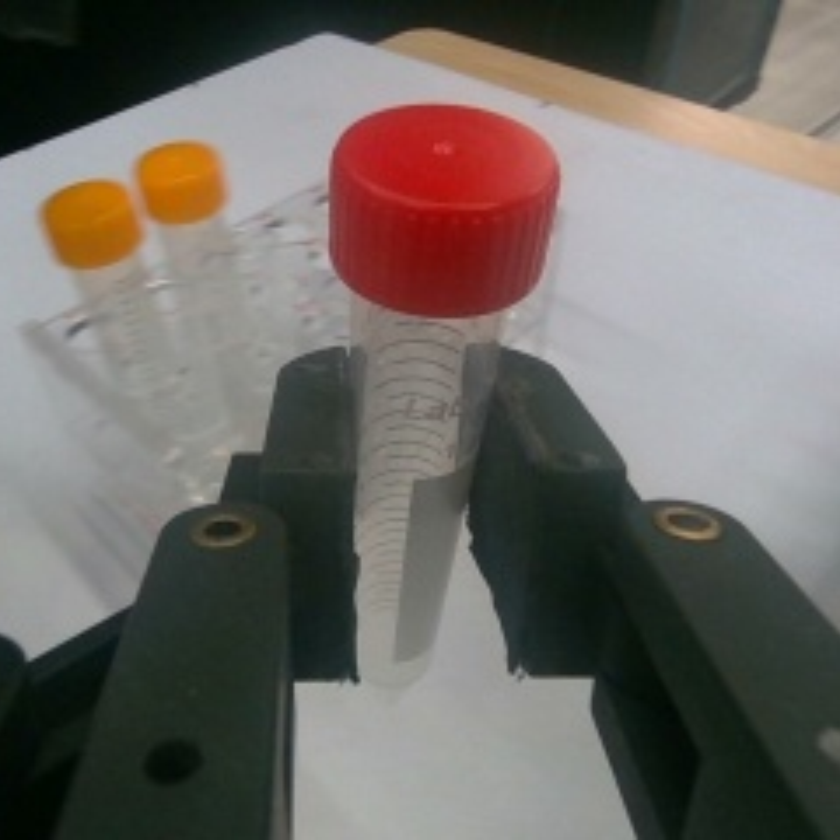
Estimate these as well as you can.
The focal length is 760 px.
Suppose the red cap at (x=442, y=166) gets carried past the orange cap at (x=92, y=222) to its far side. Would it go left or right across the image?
left
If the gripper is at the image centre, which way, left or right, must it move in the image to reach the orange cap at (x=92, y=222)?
left
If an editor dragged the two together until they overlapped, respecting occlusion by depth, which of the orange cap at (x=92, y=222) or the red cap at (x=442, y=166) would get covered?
the orange cap
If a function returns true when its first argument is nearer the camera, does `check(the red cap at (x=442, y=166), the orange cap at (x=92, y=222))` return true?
yes
